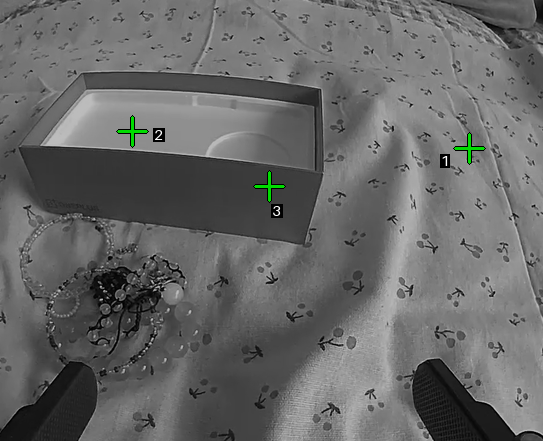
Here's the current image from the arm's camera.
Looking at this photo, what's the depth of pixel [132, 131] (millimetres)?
Somewhere near 231 mm.
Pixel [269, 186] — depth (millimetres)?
I'd say 196 mm.
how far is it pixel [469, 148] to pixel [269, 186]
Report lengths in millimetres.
Looks like 213 mm.
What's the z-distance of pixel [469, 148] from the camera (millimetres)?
I'd say 302 mm.
